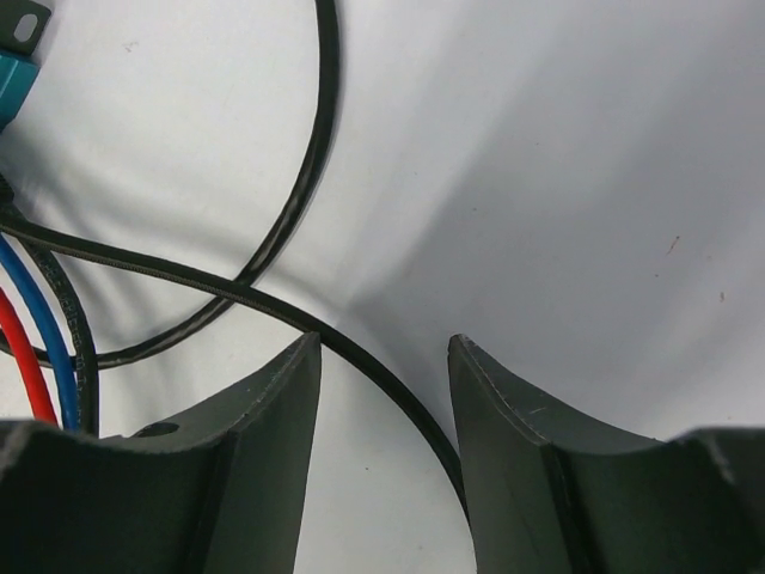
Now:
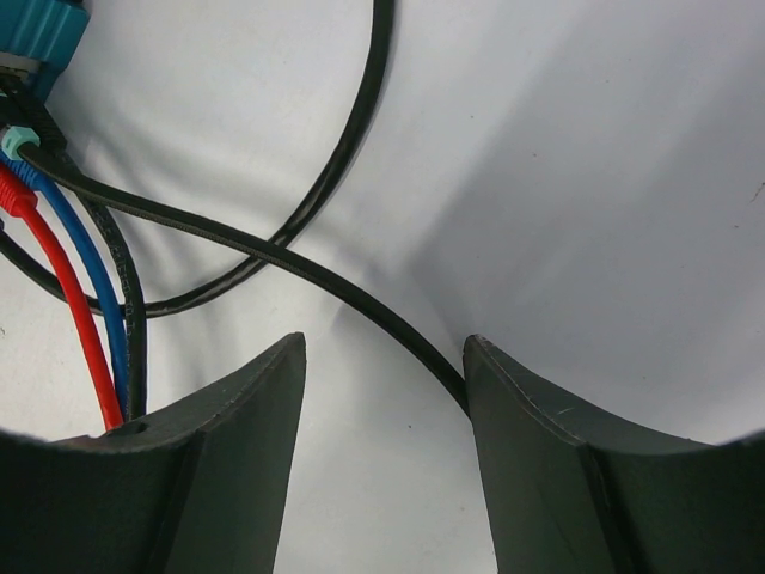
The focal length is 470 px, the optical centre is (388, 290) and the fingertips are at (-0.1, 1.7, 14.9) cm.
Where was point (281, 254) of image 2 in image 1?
[247, 293]
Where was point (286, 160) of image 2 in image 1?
[240, 210]
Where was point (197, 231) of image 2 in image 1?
[158, 273]
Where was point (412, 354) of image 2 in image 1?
[377, 387]
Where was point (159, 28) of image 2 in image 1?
[111, 81]
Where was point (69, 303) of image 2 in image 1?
[16, 356]
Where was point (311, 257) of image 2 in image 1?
[277, 296]
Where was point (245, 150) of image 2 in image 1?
[200, 199]
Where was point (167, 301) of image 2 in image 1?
[121, 352]
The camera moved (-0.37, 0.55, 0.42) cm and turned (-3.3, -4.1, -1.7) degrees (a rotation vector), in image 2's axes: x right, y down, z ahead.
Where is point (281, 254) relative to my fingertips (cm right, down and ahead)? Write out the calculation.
Same point in image 1: (247, 293)
Lens distortion: small
Corrected for the turn = (247, 293) rotated by (3.3, 4.1, 1.7) degrees = (283, 262)
Parallax in y = 262 - 254 = 8 px, too small to triangulate
Depth by eye ≈ 15.6 cm
Right of the camera = (x - centre x) × depth / focal length = (281 - 388) × 15.6 / 470 = -3.6 cm
Down from the camera = (y - centre y) × depth / focal length = (254 - 290) × 15.6 / 470 = -1.2 cm
Offset = (right, down, depth) - fingertips = (-3.6, -1.2, 15.6) - (-0.1, 1.7, 14.9) = (-3.5, -2.9, 0.7) cm
If I closed now, would that point be between the fingertips? no
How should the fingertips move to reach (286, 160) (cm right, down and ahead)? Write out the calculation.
Same point in image 1: (240, 210)
Lens distortion: small
Corrected for the turn = (240, 210) rotated by (3.3, 4.1, 1.7) degrees = (278, 180)
Parallax in y = 180 - 160 = 20 px
Pixels from centre = 180 - 290 = -110 px
Depth = (focal length × move down - pixels from centre × move ahead) / parallax = (470 × 0.55 - (-110) × 0.42) / 20 = (258.5 - (-46.2)) / 20 = 304.7 / 20 = 15.2 cm
Right of the camera = (x - centre x) × depth / focal length = (286 - 388) × 15.2 / 470 = -3.3 cm
Down from the camera = (y - centre y) × depth / focal length = (160 - 290) × 15.2 / 470 = -4.2 cm
Offset = (right, down, depth) - fingertips = (-3.3, -4.2, 15.2) - (-0.1, 1.7, 14.9) = (-3.2, -5.9, 0.3) cm
If I closed now, would that point be between the fingertips? no
